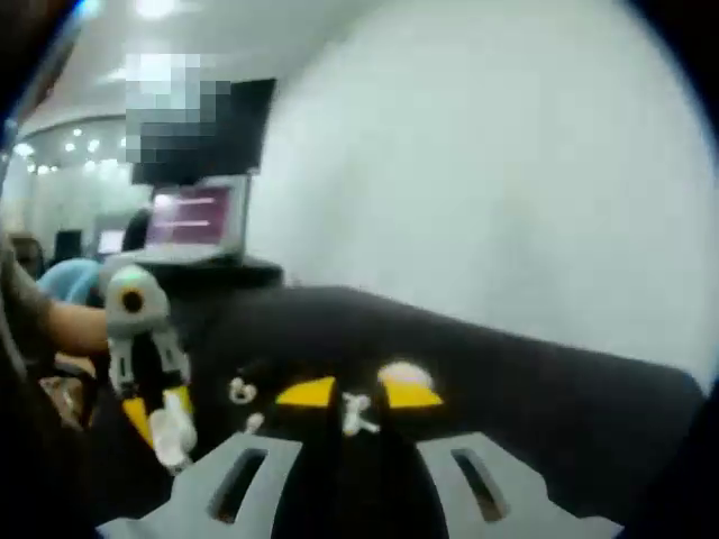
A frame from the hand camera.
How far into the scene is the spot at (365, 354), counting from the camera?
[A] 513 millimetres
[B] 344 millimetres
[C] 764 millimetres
[B] 344 millimetres
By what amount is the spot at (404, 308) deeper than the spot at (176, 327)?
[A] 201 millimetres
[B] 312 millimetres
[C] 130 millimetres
[B] 312 millimetres
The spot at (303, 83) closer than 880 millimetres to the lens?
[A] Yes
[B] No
[B] No
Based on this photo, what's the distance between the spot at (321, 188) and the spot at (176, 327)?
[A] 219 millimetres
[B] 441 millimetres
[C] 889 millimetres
[C] 889 millimetres
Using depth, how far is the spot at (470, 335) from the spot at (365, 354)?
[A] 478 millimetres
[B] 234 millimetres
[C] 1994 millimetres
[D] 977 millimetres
[B] 234 millimetres
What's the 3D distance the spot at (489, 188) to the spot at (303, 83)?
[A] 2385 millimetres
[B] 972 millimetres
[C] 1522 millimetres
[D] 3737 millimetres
[C] 1522 millimetres
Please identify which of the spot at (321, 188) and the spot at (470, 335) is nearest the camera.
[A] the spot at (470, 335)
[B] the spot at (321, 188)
[A] the spot at (470, 335)
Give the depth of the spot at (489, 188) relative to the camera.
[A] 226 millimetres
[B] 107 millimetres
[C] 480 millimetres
[C] 480 millimetres
